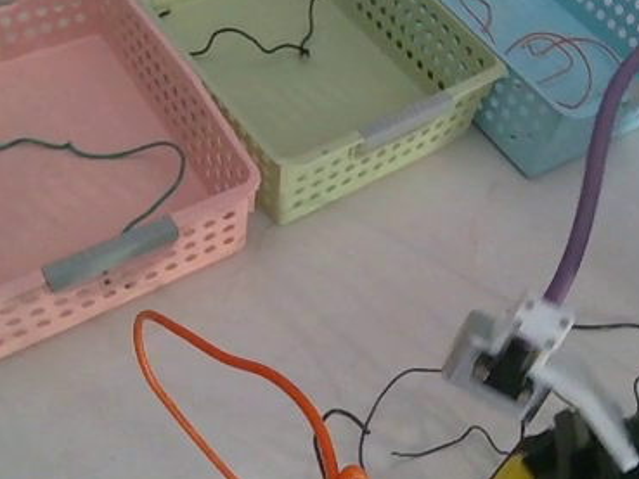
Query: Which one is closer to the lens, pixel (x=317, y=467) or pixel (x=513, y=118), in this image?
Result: pixel (x=317, y=467)
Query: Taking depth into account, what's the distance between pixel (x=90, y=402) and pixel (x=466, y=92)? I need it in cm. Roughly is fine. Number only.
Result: 33
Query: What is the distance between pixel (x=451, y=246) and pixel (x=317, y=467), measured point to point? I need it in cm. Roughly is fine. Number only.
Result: 20
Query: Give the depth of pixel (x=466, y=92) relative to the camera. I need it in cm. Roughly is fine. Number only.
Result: 50
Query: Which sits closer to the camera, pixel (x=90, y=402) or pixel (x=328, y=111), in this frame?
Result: pixel (x=90, y=402)
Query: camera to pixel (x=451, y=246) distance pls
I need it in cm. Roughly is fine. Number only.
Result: 52
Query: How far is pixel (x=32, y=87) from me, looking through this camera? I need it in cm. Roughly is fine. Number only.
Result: 57
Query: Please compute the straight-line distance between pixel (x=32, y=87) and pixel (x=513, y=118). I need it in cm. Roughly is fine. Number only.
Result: 39
